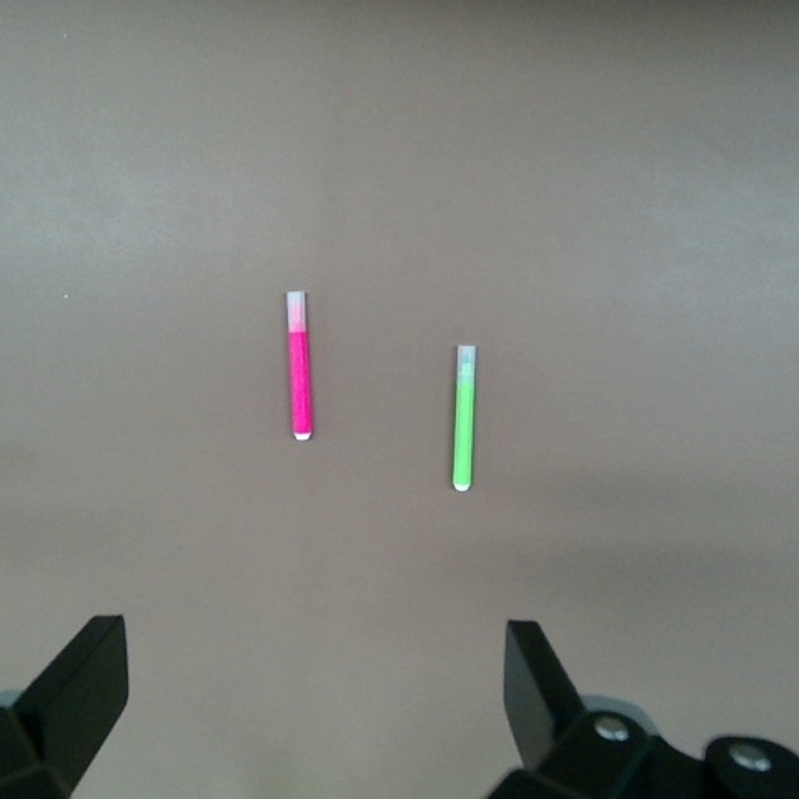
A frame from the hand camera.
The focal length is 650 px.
Question: Which lateral direction increases the gripper's distance from the pink pen located at (297, 298)?
Answer: right

Question: Does the green pen located at (466, 353) fall outside a 26 cm radius around the gripper's fingertips? (Y/N)
Answer: Y

